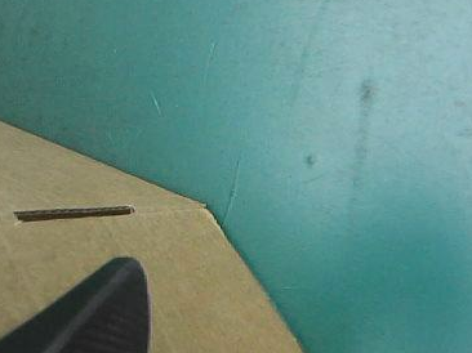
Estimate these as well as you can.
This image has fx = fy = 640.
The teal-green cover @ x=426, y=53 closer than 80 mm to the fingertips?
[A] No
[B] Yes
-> A
